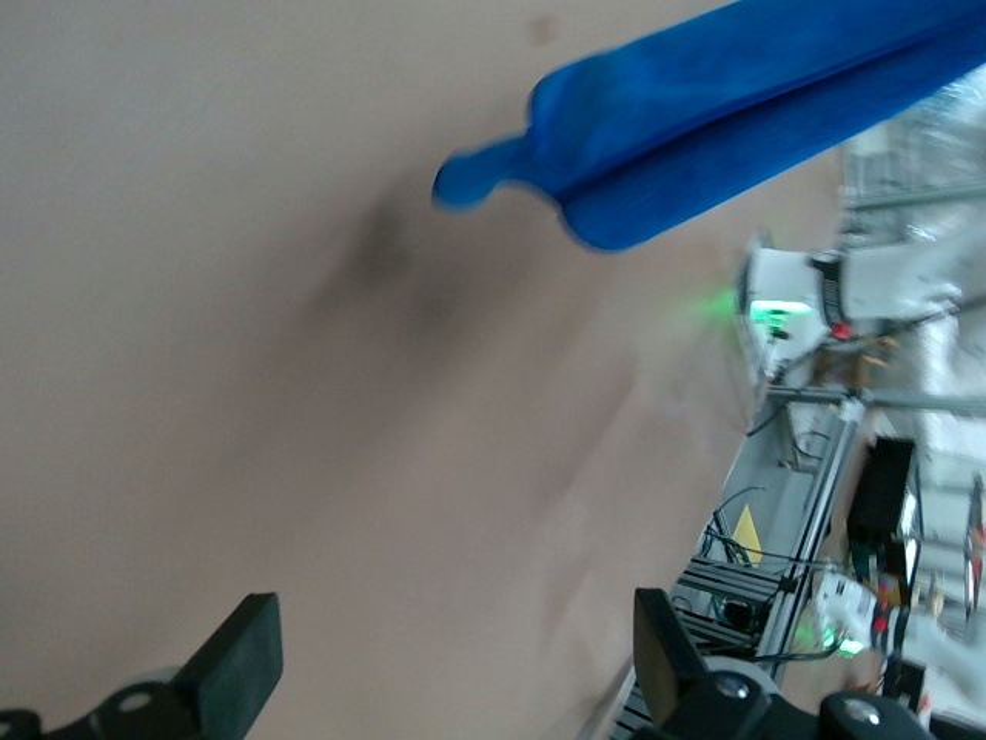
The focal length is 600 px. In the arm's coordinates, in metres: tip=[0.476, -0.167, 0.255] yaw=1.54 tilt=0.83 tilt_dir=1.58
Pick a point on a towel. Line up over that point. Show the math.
Towel: at (738, 108)
Going straight down, the gripper lands at: (143, 472)
Error right in the picture ≈ 0.185 m
Error up in the picture ≈ 0.182 m
Picture right, in the arm's axes = (cos(yaw), sin(yaw)) = (cos(1.54), sin(1.54)) = (0.031, 1.000)
Picture up, in the arm's axes = (-sin(yaw), cos(yaw)) = (-1.000, 0.031)
Move = error right × picture right + error up × picture up = 0.185 × (0.031, 1.000) + 0.182 × (-1.000, 0.031) = (-0.176, 0.191) m
Target = tip + move = (0.476, -0.167) + (-0.176, 0.191) = (0.300, 0.024) m
Distance to move = √((-0.176)² + 0.191²) = 0.260 m
Lined up before moving (within 0.02 m)? 0.260 ≥ 0.02, so no
